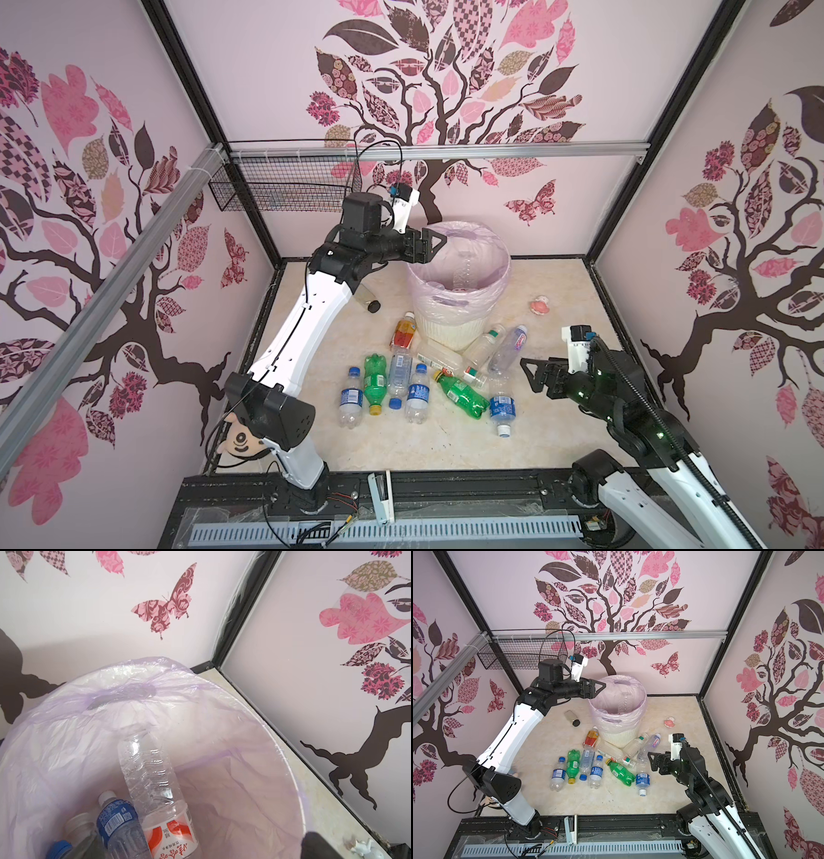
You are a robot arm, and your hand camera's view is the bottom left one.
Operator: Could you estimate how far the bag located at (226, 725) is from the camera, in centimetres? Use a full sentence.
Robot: The camera sees the bag located at (226, 725) at a depth of 33.6 centimetres.
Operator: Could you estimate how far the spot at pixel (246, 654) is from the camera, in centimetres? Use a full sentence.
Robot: The camera sees the spot at pixel (246, 654) at a depth of 87.9 centimetres.
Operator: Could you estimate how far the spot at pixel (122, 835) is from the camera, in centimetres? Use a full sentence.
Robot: The camera sees the spot at pixel (122, 835) at a depth of 36.3 centimetres.
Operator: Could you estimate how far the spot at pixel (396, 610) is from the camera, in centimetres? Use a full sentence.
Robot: The camera sees the spot at pixel (396, 610) at a depth of 56.8 centimetres.
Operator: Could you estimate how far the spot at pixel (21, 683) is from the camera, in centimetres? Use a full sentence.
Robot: The camera sees the spot at pixel (21, 683) at a depth of 44.3 centimetres.
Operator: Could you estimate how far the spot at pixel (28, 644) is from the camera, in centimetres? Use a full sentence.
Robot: The camera sees the spot at pixel (28, 644) at a depth of 40.7 centimetres.
